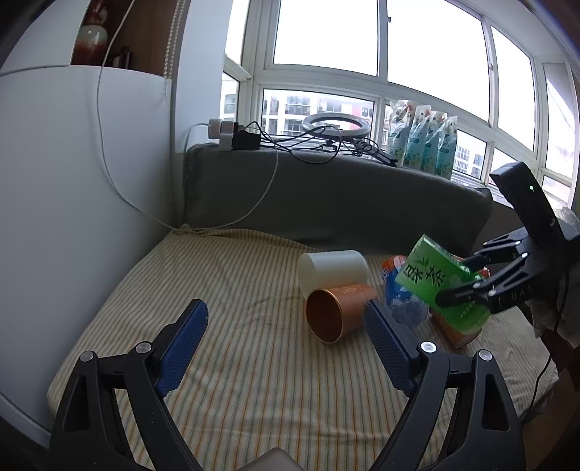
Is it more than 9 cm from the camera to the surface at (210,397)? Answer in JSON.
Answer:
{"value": true}
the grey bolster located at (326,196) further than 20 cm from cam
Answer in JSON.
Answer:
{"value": true}
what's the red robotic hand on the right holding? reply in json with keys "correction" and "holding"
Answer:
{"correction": "the robotic hand is black, not red", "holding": "a green cylindrical container"}
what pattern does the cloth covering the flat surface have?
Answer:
thin stripes
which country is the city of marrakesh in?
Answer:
morocco
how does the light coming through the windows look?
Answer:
it's very bright daylight, with the sky blown out to white.
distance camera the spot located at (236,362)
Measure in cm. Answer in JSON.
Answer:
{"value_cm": 22.8}
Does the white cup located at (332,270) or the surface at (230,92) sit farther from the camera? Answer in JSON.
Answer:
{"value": "surface at (230,92)"}
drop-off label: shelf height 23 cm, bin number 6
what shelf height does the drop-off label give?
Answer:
the label gives a shelf height of 23 cm.
